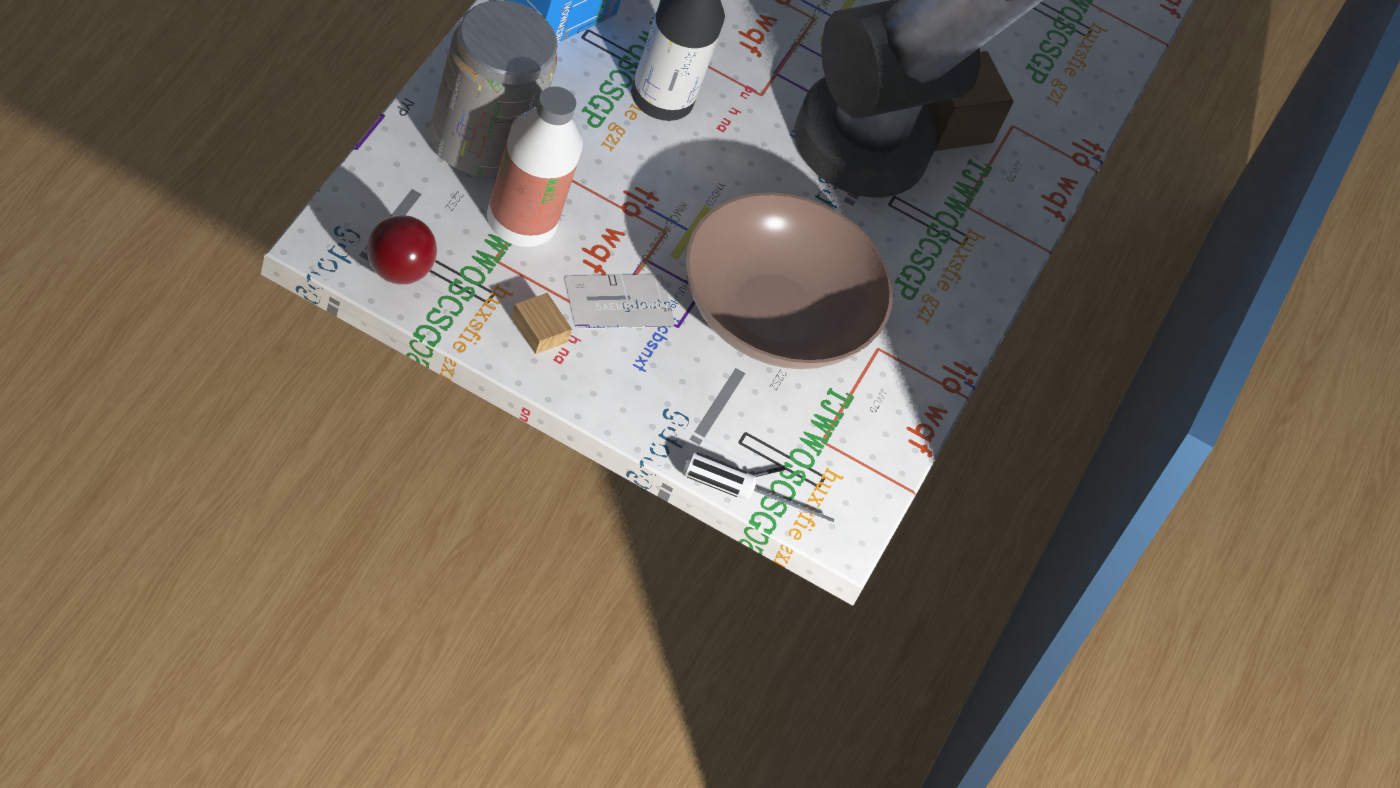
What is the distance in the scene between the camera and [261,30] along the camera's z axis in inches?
136.51

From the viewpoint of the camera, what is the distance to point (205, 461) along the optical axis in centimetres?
309.9

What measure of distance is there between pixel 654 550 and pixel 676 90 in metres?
0.768

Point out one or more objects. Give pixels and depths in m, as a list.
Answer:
- bottle [536,171]: 2.371 m
- jar [490,83]: 2.386 m

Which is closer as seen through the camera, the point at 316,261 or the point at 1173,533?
the point at 316,261

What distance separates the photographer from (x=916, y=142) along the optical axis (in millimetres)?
2577

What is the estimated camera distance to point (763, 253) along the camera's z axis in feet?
8.186

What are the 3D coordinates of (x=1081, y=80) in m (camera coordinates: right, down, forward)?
(0.355, -0.292, 2.722)

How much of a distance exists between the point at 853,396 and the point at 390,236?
0.408 meters

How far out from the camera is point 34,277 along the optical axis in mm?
3183

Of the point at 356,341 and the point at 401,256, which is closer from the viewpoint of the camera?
the point at 401,256

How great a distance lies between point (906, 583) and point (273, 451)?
2.316 feet

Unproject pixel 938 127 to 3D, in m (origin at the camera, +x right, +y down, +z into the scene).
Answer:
(0.213, -0.238, 2.610)

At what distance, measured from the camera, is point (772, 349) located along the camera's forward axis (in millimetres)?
2441

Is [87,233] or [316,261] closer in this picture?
[316,261]

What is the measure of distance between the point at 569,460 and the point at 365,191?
81.9cm

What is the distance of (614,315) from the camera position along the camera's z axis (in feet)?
7.963

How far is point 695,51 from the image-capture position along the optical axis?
98.34 inches
